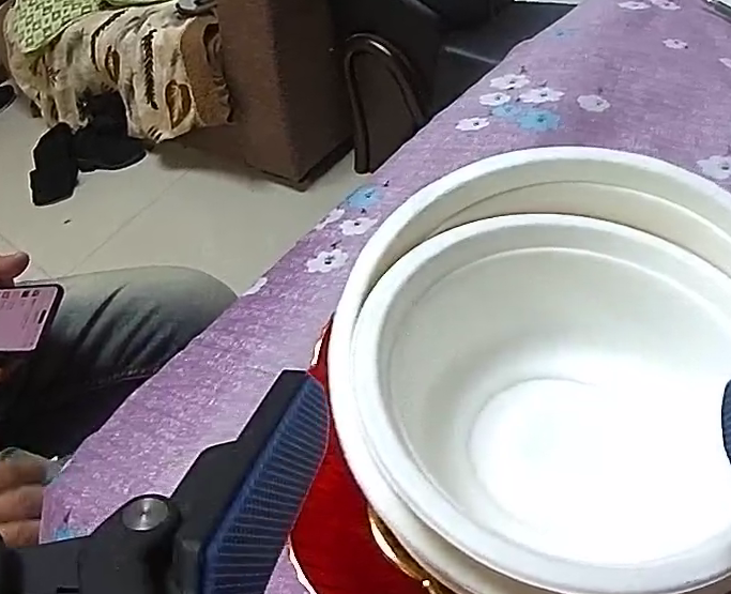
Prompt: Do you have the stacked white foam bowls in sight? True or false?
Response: true

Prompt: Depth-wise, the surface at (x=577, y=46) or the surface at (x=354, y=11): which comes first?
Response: the surface at (x=577, y=46)

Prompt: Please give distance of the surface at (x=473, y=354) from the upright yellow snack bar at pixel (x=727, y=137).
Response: I can't spot any upright yellow snack bar.

